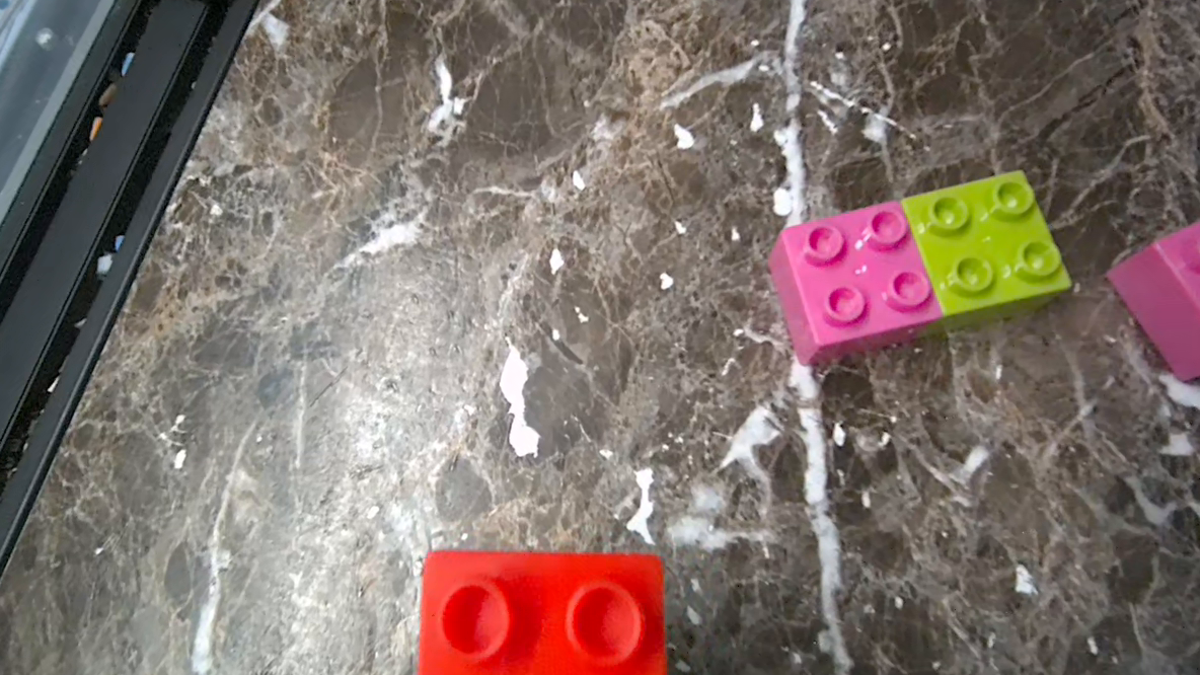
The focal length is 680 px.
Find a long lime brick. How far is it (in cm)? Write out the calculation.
Pixel: (990, 253)
Edges: (966, 184), (1009, 314)
Span in the image = √((1009 − 966)² + (314 − 184)²) = 137 px
Real span ≈ 3.3 cm
Distance = focal length × real span ÷ span in the image = 680 × 3.3 ÷ 137 = 16.4 cm
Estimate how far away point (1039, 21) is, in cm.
20.8
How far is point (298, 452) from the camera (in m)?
0.20
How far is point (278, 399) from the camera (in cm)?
21.0
